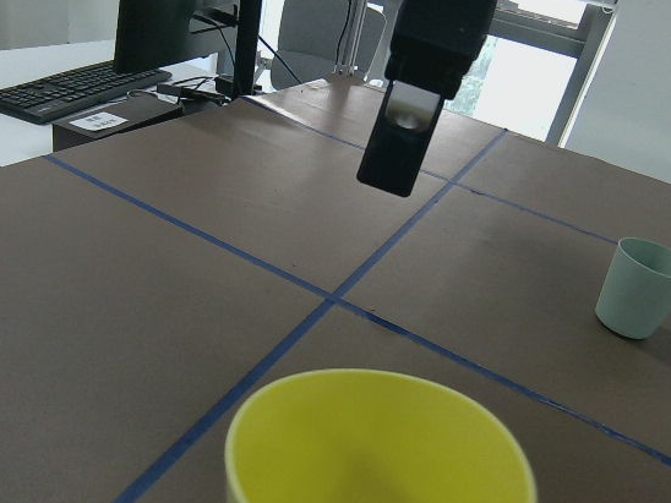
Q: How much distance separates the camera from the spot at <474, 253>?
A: 684 millimeters.
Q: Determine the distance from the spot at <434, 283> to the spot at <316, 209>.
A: 176 millimeters.
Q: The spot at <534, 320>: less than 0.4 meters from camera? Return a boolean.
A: False
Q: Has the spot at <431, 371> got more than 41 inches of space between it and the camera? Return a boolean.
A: False
